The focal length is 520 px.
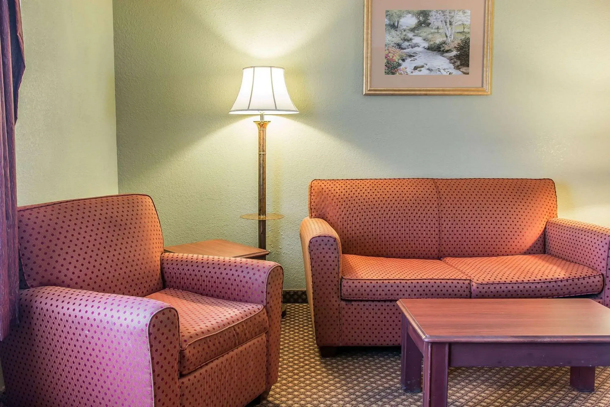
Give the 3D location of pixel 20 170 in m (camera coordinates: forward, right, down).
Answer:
(2.33, -1.28, -0.15)

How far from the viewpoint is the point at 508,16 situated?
347 centimetres

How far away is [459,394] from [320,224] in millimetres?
1142

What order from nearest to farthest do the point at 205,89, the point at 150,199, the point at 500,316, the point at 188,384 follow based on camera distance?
the point at 188,384, the point at 500,316, the point at 150,199, the point at 205,89

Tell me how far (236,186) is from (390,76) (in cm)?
128

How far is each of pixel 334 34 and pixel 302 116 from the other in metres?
0.59

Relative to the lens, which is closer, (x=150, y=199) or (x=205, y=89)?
(x=150, y=199)

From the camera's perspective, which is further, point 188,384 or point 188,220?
point 188,220

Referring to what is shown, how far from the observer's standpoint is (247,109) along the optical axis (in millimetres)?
3064

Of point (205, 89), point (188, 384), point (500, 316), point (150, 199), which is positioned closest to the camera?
point (188, 384)

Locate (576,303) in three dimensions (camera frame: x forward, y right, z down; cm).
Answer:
(224, 118, 43)

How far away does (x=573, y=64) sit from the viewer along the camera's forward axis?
351 cm

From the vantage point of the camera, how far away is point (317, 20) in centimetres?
348

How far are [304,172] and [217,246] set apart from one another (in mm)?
835

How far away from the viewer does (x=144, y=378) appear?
1575 mm

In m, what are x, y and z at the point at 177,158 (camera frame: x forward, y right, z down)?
(3.54, -0.87, -0.31)

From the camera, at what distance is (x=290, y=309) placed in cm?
348

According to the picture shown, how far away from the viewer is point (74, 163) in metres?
2.88

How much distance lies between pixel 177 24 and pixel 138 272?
194 centimetres

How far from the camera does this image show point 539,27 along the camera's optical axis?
3.48 m

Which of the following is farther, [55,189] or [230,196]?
[230,196]

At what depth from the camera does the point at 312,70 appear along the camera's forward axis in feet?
11.5

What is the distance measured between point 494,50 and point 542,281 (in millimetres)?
1675
